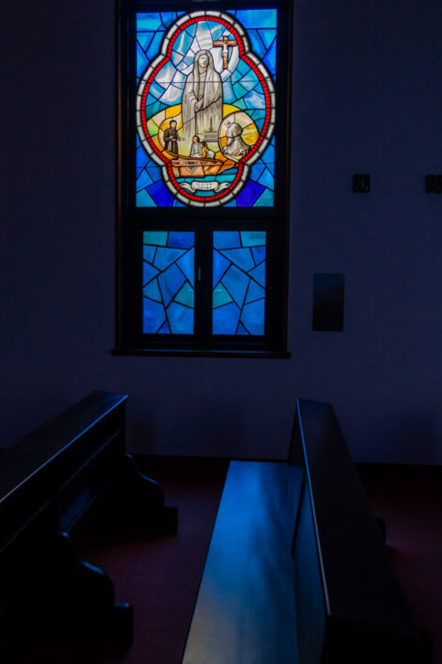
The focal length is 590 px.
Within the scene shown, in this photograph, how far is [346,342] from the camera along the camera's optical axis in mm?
3820

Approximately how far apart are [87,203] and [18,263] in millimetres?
614

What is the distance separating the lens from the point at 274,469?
273cm

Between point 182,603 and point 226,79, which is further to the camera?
point 226,79

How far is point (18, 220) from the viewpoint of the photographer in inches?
152

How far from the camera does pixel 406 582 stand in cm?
253

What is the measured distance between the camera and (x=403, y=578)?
8.41ft

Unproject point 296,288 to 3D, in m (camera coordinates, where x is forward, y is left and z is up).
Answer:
(3.82, -0.48, 0.28)

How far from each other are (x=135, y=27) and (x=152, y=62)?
252mm

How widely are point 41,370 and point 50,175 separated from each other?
4.24 ft

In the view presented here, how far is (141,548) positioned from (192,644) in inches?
50.9

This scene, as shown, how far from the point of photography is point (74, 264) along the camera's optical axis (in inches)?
153

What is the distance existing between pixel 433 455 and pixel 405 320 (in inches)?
34.2

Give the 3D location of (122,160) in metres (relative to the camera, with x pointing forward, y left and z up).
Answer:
(3.85, 0.65, 1.13)

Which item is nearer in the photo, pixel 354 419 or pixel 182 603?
pixel 182 603

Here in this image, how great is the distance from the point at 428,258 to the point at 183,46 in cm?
210

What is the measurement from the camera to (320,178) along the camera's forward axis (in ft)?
12.3

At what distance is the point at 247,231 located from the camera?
3.89 meters

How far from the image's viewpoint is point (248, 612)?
1.63 metres

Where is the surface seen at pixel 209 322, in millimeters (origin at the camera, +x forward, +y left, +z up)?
(3957, 78, 63)
